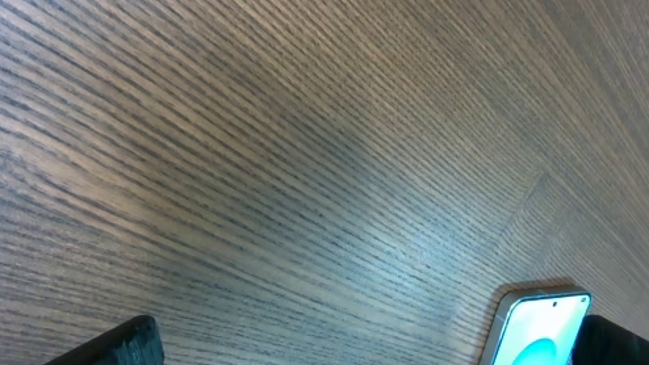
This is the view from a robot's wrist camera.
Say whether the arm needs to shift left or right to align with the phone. right
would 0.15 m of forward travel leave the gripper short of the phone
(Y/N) N
